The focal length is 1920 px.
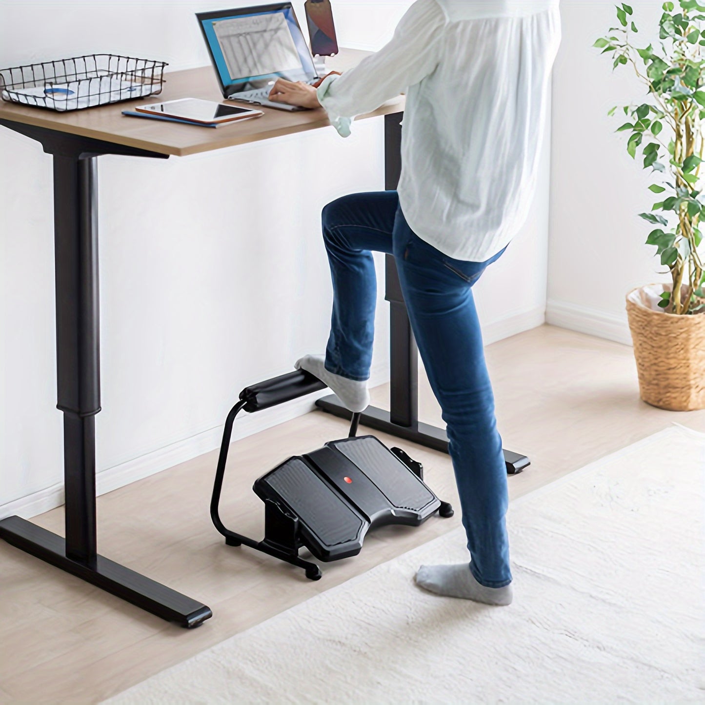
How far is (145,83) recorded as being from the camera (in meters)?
4.22

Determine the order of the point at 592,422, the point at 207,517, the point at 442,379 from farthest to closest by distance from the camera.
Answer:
the point at 592,422 → the point at 207,517 → the point at 442,379

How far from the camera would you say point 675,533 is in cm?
443

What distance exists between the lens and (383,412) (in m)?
5.59

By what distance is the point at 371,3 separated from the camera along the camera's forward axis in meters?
5.36

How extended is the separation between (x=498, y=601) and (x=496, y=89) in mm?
1159

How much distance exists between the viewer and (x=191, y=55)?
15.5 feet

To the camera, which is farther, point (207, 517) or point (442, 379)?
point (207, 517)

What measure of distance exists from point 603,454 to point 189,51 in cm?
156

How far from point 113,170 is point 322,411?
1458mm

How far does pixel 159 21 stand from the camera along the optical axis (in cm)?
455

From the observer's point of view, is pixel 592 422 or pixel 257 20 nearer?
pixel 257 20

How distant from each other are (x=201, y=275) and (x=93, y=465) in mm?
988

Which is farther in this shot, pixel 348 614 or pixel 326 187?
pixel 326 187

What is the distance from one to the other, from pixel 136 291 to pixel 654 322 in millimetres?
1661

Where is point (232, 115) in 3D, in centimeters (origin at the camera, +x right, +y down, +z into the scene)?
(-23, -46, 369)

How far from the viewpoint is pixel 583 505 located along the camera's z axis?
15.3 ft

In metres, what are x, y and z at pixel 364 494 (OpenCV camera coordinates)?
(0.03, 0.33, 4.47)

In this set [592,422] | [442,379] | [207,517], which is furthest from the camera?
[592,422]

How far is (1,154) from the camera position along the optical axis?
4.12 meters

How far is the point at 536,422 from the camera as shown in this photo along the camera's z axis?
5547 mm

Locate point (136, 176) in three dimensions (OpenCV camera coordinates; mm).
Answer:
(-516, -419, 4572)

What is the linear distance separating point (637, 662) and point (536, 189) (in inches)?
130
